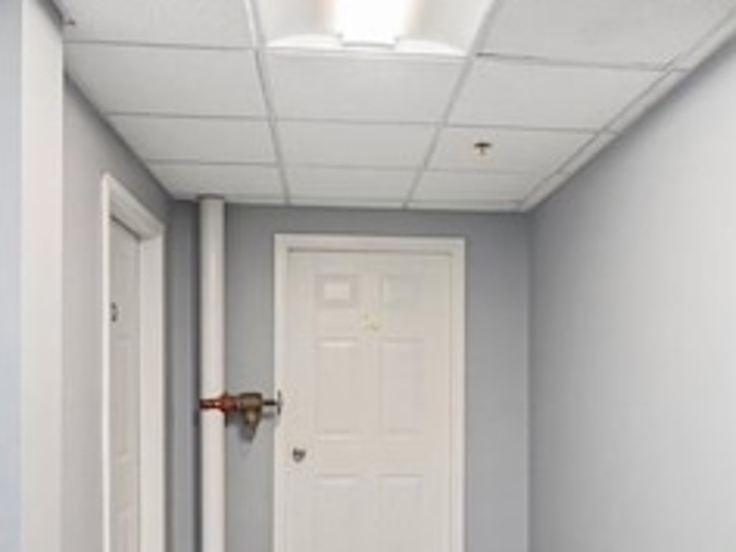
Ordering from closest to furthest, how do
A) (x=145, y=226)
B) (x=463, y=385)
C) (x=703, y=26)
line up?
(x=703, y=26)
(x=145, y=226)
(x=463, y=385)

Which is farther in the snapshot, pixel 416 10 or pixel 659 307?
pixel 659 307

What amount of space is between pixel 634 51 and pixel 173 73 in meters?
1.34

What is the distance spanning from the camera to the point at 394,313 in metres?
4.58

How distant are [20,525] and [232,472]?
8.56 feet

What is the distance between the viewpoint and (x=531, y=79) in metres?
2.62

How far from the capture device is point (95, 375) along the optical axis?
9.17 feet

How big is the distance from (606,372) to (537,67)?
50.7 inches

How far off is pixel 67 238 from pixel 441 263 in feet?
7.96

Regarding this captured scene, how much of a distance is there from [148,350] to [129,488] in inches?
26.3

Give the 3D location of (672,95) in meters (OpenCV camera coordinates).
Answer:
(0.98, -0.55, 2.72)

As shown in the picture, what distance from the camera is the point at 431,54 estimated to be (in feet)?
8.08

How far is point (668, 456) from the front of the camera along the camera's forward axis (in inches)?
101

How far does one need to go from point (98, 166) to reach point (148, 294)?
3.55 feet

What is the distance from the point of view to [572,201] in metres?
3.83

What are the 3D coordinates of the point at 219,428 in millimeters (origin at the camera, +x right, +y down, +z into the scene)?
(-754, 817, 4288)

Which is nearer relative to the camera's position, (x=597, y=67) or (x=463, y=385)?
(x=597, y=67)

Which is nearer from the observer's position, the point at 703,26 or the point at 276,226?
the point at 703,26

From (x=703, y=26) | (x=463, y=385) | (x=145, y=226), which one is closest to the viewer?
(x=703, y=26)

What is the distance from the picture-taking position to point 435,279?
15.1ft

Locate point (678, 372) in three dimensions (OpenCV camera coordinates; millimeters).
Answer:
(979, 312, 2526)

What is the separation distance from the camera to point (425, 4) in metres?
2.24

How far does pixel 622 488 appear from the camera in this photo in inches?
118
